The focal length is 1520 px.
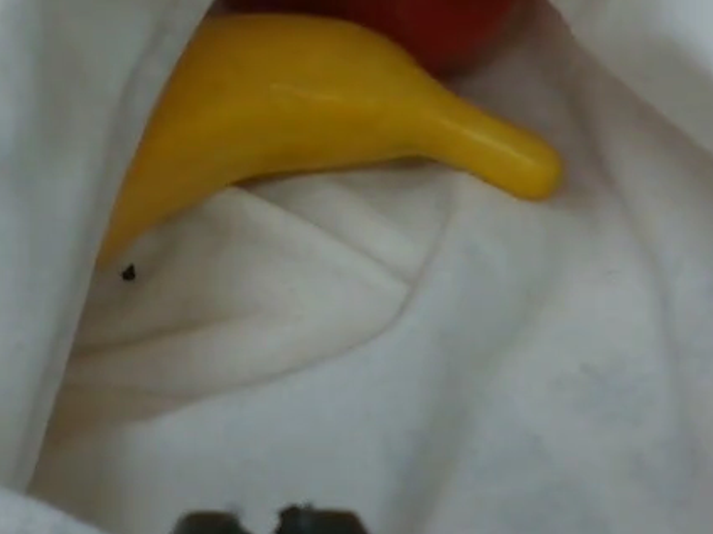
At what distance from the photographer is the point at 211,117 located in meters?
0.30

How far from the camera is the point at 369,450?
0.921ft

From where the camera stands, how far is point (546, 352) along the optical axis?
304mm

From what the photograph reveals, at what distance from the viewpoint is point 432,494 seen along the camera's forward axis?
282 mm

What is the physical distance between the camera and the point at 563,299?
0.31 m

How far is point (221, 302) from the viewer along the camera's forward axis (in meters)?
0.31

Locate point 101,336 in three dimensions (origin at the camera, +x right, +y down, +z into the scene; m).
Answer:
(-0.051, 0.014, 0.300)

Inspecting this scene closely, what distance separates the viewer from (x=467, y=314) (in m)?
0.30

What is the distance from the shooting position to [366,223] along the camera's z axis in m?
0.32

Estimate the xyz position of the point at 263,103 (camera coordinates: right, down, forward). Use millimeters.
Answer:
(-18, -33, 301)

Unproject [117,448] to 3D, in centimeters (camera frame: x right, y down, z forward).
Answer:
(-4.5, 3.4, 28.3)

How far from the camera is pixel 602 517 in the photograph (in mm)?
279

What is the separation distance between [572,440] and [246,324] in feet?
0.22
